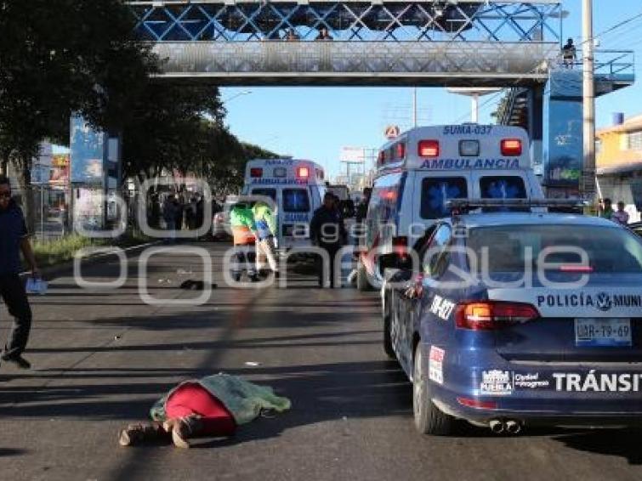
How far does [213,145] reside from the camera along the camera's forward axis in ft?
164

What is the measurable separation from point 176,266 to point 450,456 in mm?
16726

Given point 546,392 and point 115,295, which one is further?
point 115,295

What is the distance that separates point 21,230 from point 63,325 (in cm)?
325

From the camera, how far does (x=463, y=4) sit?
3837 centimetres

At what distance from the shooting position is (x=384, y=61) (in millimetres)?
34741

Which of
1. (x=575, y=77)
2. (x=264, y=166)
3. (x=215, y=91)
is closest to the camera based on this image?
(x=264, y=166)

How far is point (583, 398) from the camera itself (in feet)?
16.3

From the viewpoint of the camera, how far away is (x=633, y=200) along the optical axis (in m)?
33.3

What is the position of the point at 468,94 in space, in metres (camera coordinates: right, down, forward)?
(9.77, -9.69, 57.93)

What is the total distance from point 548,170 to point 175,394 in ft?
97.4

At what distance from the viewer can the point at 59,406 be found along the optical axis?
6878 millimetres

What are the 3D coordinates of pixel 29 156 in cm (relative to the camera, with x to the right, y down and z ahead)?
(-741, -213, 2206)

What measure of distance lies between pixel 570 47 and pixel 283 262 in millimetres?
17366

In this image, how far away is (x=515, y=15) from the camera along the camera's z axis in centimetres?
3776

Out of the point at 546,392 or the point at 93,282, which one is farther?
the point at 93,282

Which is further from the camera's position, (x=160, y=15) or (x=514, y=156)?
(x=160, y=15)

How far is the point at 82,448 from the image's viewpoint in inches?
225

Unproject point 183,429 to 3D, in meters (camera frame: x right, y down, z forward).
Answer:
(-0.91, 1.24, 5.72)

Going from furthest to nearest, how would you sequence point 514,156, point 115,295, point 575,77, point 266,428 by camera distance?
point 575,77
point 115,295
point 514,156
point 266,428

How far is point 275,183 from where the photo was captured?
63.9 feet

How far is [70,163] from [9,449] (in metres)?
24.3

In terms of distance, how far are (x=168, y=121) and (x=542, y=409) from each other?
30.3 m
